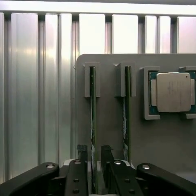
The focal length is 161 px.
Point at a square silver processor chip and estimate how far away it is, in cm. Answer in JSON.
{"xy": [172, 92], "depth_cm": 17.2}
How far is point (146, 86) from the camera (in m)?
0.17
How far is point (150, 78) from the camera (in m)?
0.18
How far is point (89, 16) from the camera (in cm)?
19.1
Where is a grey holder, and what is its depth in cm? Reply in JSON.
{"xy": [161, 143], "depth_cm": 18.7}
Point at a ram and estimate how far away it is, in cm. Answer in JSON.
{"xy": [92, 106], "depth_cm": 16.7}
